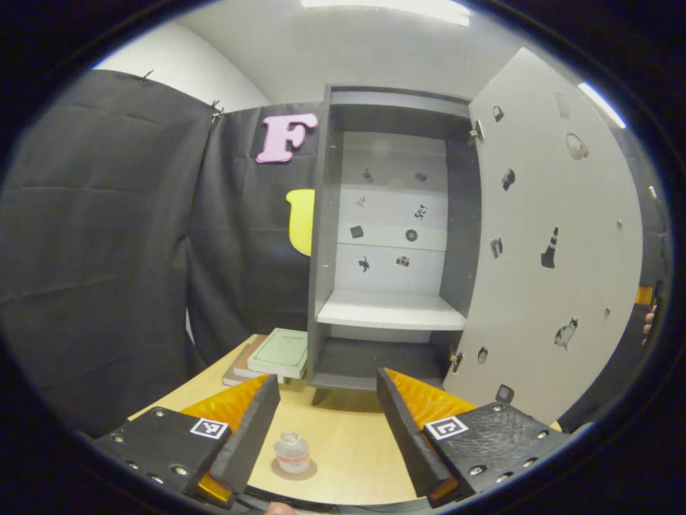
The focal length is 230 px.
depth from camera for the cabinet @ (390, 235)
No need to be exact. Answer: 73cm
How far is it from point (303, 412) over to the cabinet @ (390, 235)? No need to be exact. Answer: 69cm
Can you tell how far point (398, 162) is from the camera? No need to be exact. Answer: 71cm
Point (338, 308): more than 20cm from the lens or not? Return a boolean. Answer: true
Along the viewing direction, how far away is point (168, 216)? No need to be exact. Answer: 80cm
From where the camera stands, is point (409, 426) or point (303, 412) closer? Answer: point (409, 426)
Could you estimate how far point (200, 332) is from the camera? No need to be exact. Answer: 95cm
